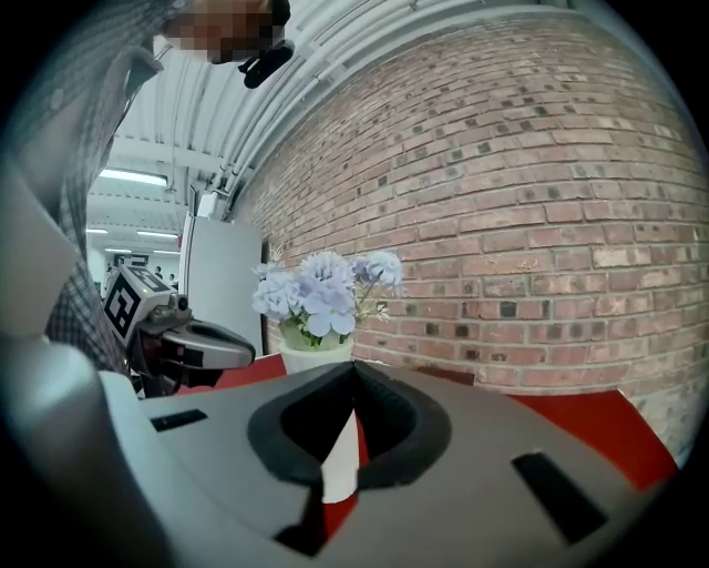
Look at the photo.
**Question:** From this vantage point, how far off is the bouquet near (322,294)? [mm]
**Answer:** 145

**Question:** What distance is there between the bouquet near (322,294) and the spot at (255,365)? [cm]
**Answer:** 64.9

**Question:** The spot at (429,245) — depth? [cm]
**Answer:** 46.9

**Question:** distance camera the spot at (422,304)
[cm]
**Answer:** 48.2

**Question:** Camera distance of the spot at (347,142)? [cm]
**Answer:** 69.6

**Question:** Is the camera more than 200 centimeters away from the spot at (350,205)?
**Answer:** No.

